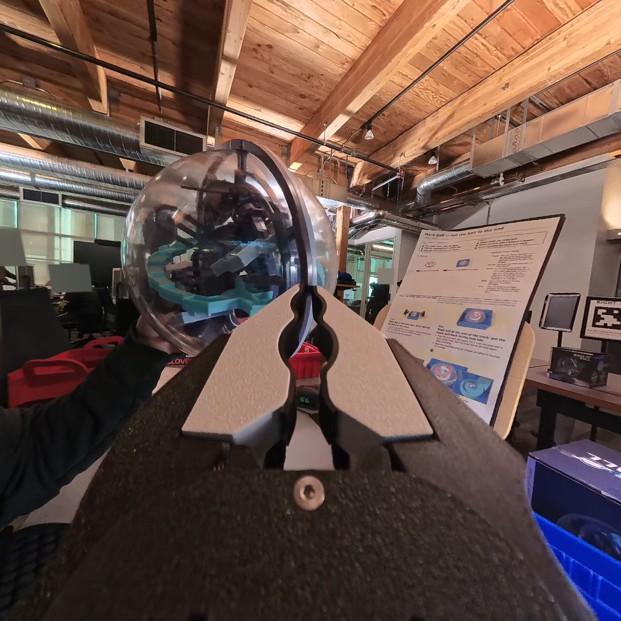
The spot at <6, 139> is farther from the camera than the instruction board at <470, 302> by 3.7 m.
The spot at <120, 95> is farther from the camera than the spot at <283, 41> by 0.8 m.
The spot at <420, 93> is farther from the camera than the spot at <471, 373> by 2.5 m.
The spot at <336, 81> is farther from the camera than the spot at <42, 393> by 2.0 m.
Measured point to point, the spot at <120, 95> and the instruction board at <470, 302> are 4.8 m apart.
